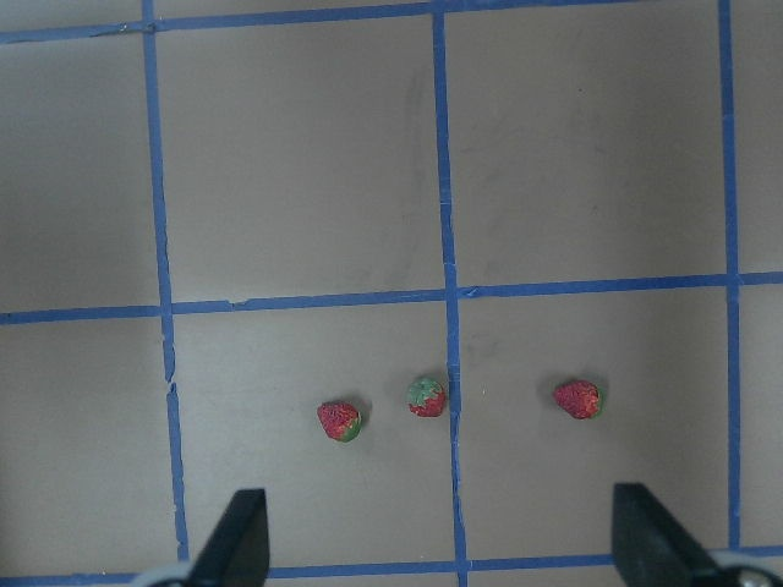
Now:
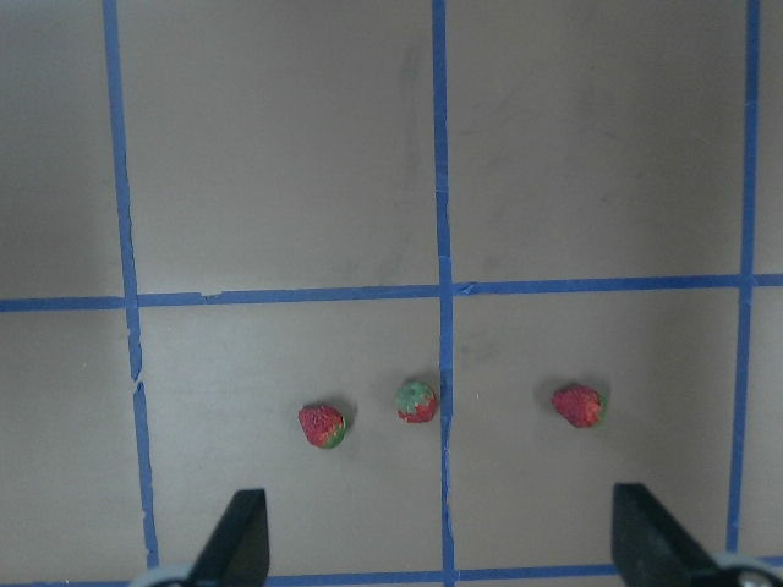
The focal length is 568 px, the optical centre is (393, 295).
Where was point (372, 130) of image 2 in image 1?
[381, 150]
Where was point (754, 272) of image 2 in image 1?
[739, 271]
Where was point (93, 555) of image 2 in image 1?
[129, 548]
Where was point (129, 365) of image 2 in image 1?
[163, 367]
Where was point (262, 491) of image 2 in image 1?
on the gripper
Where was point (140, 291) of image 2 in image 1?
[174, 300]
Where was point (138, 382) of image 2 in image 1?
[172, 383]
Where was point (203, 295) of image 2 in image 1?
[231, 302]
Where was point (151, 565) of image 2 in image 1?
[181, 557]
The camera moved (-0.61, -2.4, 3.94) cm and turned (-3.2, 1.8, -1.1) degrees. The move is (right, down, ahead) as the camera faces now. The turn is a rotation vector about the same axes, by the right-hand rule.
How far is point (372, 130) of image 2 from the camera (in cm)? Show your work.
Same point in image 1: (381, 150)
Lens distortion: small
Corrected for the turn = (381, 150) rotated by (3.2, -1.8, 1.1) degrees = (366, 115)
Parallax in y = 115 - 130 = -15 px
Pixels from centre = 115 - 295 = -180 px
Depth = (focal length · move down - pixels from centre · move ahead) / parallax = (568 · (-2.4) - (-180) · 3.94) / (-15) = (-1363.2 - (-709.2)) / (-15) = -654 / (-15) = 43.6 cm
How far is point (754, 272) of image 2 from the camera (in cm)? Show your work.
Same point in image 1: (739, 271)
Lens distortion: small
Corrected for the turn = (739, 271) rotated by (3.2, -1.8, 1.1) degrees = (717, 246)
Parallax in x = 717 - 754 = -37 px
Pixels from centre = 717 - 393 = 324 px
Depth = (focal length · move right - pixels from centre · move ahead) / parallax = (568 · (-0.61) - 324 · 3.94) / (-37) = (-346.48 - 1276.56) / (-37) = -1623.04 / (-37) = 43.9 cm
